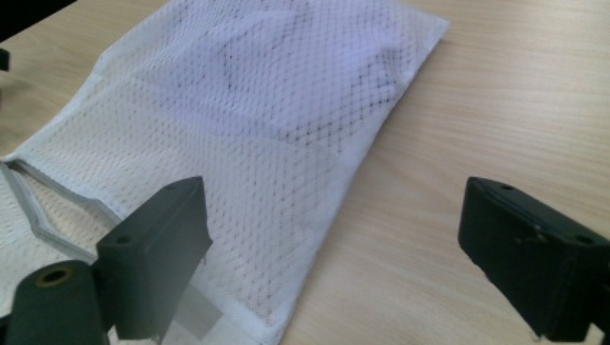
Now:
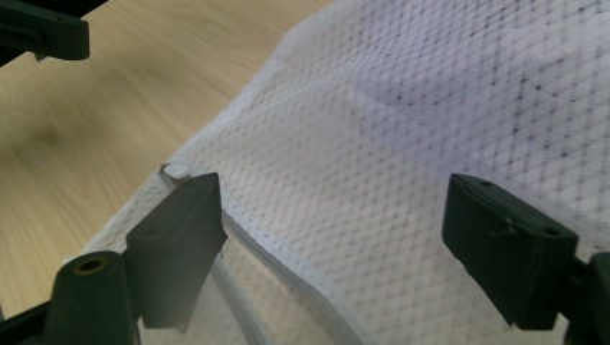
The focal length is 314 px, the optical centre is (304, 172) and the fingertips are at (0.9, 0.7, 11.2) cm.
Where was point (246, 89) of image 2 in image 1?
[75, 98]
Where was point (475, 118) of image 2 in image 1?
[220, 86]
